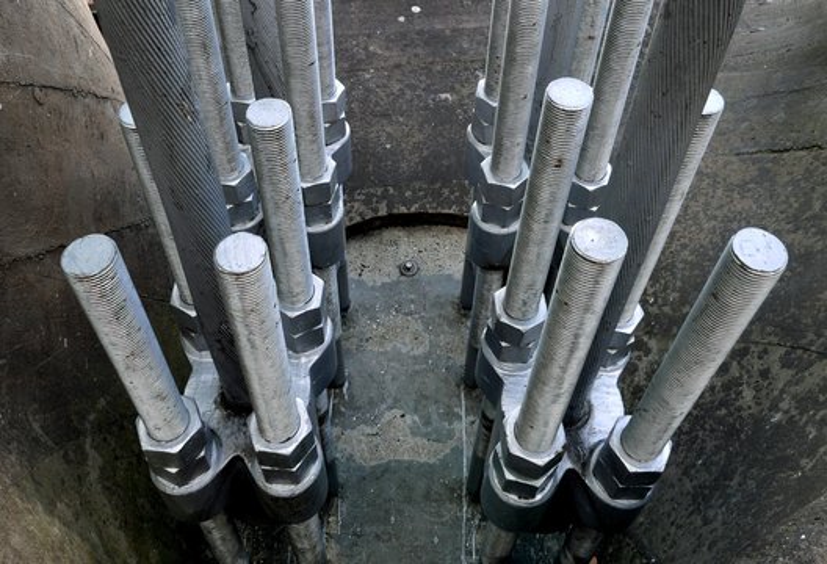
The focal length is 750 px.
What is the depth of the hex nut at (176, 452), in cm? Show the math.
Opposite edges: (140, 417), (172, 484)
Actual span: about 9.8 cm
Span in pixels = sqrt((172 - 140)^2 + (484 - 417)^2) = 74 px
Depth = focal length * actual span / span in pixels = 750 * 9.8 / 74 = 99.3 cm
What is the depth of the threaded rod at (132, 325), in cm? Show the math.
Opposite edges: (80, 238), (179, 437)
Actual span: about 24.0 cm
Span in pixels = sqrt((179 - 80)^2 + (437 - 238)^2) = 222 px
Depth = focal length * actual span / span in pixels = 750 * 24.0 / 222 = 81.1 cm
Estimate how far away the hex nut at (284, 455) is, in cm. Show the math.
Opposite edges: (253, 414), (276, 484)
Actual span: about 10.2 cm
Span in pixels = sqrt((276 - 253)^2 + (484 - 414)^2) = 74 px
Depth = focal length * actual span / span in pixels = 750 * 10.2 / 74 = 103.4 cm
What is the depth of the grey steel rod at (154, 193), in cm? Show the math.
Opposite edges: (121, 105), (189, 305)
Actual span: about 29.0 cm
Span in pixels = sqrt((189 - 121)^2 + (305 - 105)^2) = 211 px
Depth = focal length * actual span / span in pixels = 750 * 29.0 / 211 = 103.1 cm
